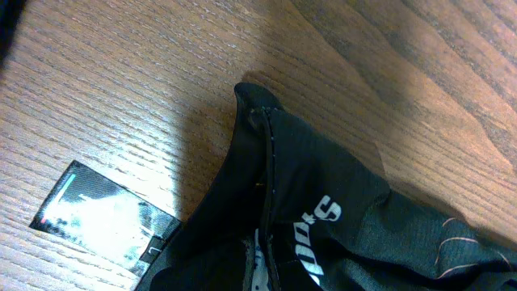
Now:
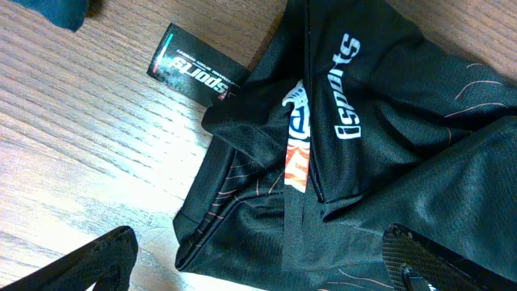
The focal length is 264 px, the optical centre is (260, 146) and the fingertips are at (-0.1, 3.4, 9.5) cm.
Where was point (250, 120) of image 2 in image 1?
out of view
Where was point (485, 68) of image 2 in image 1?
[459, 223]
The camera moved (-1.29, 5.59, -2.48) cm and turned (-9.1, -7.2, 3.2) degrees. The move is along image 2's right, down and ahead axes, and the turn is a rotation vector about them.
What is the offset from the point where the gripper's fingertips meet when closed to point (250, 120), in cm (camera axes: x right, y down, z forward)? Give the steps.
Same point in image 1: out of view, so can't triangulate
Depth by eye ≈ 13.0 cm
Right of the camera = (x − centre x) × depth / focal length = (250 − 260) × 13.0 / 264 = -0.5 cm
Down from the camera = (y − centre y) × depth / focal length = (120 − 146) × 13.0 / 264 = -1.3 cm
From the fingertips = (right, down, depth) − fingertips = (-0.5, -1.3, 13.0) − (-0.1, 3.4, 9.5) = (-0.4, -4.7, 3.5) cm
Would the fingertips close on that exact spot? no
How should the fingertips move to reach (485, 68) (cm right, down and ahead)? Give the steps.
Same point in image 1: (459, 223)
Lens distortion: small
With the camera's turn undone = (459, 223) rotated by (9.1, 7.2, -3.2) degrees = (512, 172)
Disparity in y = 172 − 68 = 104 px
Pixels from centre = 172 − 146 = 26 px
Depth = (focal length × move down − pixels from centre × move ahead) / disparity = (264 × 5.59 − 26 × (-2.48)) / 104 = (1475.76 − (-64.48)) / 104 = 1540.24 / 104 = 14.8 cm
Right of the camera ≈ 12.8 cm
Down from the camera ≈ -4.4 cm
From the fingertips = (right, down, depth) − fingertips = (12.8, -4.4, 14.8) − (-0.1, 3.4, 9.5) = (12.9, -7.8, 5.3) cm
Would the fingertips close on that exact spot? no
